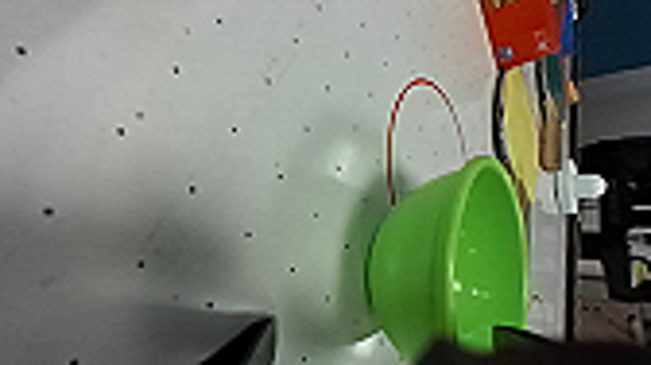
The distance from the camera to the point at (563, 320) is fifty-nine centimetres.
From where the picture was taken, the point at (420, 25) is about twenty-four centimetres away.
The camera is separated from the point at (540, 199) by fifty-two centimetres.
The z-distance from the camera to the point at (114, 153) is nine centimetres.
